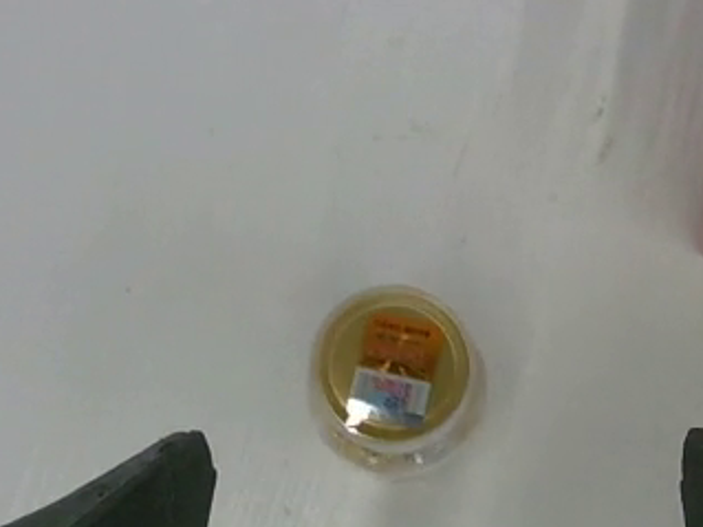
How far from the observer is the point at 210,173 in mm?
322

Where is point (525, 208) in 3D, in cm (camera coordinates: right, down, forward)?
(6.3, -2.0, 30.7)

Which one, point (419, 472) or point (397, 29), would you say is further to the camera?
point (397, 29)

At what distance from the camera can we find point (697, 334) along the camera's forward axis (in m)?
0.288

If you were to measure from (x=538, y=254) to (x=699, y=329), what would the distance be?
0.062 meters

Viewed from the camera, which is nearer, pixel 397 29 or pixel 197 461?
pixel 197 461

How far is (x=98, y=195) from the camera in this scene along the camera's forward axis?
0.323m

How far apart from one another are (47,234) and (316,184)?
3.81 inches

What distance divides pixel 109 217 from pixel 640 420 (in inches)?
7.88

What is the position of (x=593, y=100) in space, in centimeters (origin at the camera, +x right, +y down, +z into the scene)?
(9.0, -6.0, 31.6)

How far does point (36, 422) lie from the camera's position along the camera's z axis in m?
0.302

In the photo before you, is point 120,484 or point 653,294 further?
point 653,294

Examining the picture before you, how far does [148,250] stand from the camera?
1.035 feet

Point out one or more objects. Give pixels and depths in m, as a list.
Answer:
- small amber jar (395, 382): 0.199 m

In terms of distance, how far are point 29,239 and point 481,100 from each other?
0.556 feet

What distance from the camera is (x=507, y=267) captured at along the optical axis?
0.301 meters

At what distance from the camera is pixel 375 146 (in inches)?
12.55

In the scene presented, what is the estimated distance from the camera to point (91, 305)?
1.023ft
